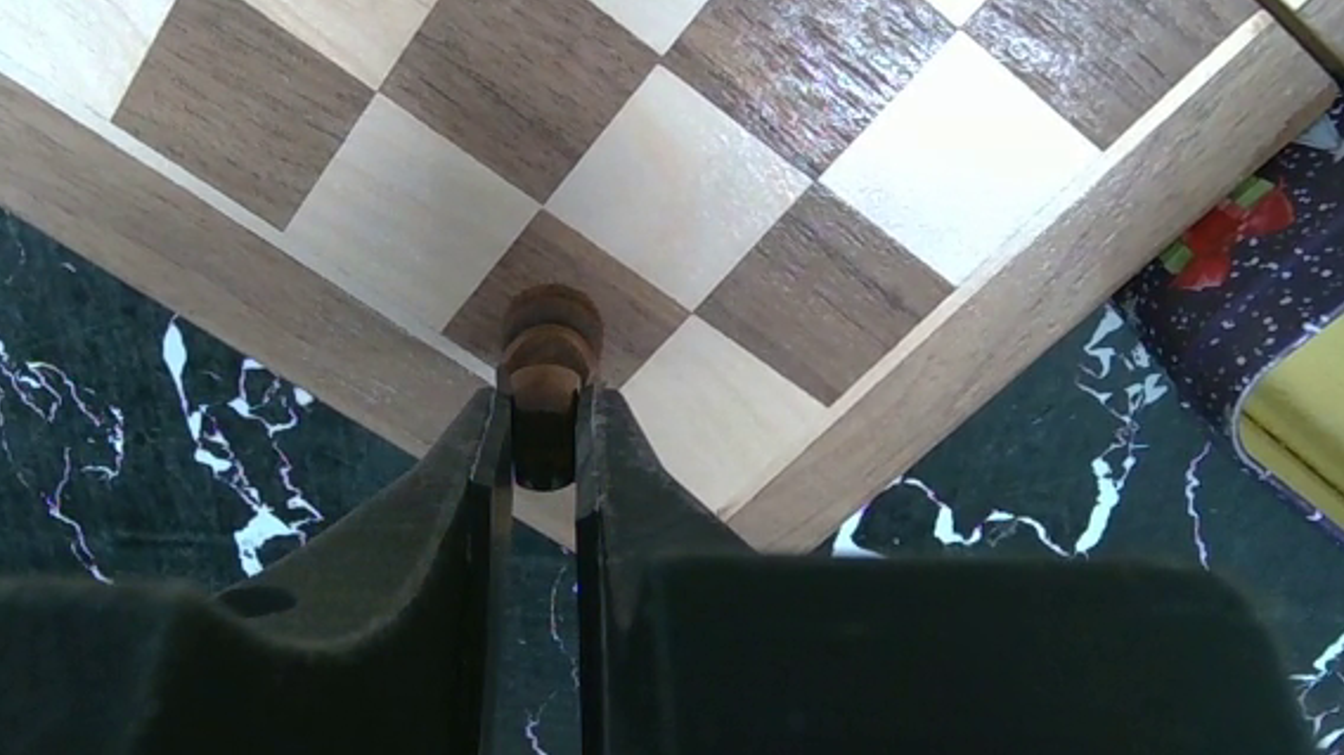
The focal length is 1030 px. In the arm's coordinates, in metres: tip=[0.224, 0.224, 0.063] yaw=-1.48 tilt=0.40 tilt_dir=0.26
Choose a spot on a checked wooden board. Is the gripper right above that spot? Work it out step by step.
Checked wooden board: at (711, 15)
Where the gripper would land: (550, 378)
Gap right in the picture ≈ 0.023 m
Gap up in the picture ≈ 0.052 m
Picture right, in the arm's axes = (cos(yaw), sin(yaw)) = (cos(-1.48), sin(-1.48)) = (0.091, -0.996)
Picture up, in the arm's axes = (-sin(yaw), cos(yaw)) = (0.996, 0.091)
Move = gap right × picture right + gap up × picture up = 0.023 × (0.091, -0.996) + 0.052 × (0.996, 0.091) = (0.054, -0.018) m
Goal = tip + move = (0.224, 0.224) + (0.054, -0.018) = (0.278, 0.206) m
Distance to move = √(0.054² + (-0.018)²) = 0.057 m
Lined up (within 0.02 m)? 0.057 ≥ 0.02, so no
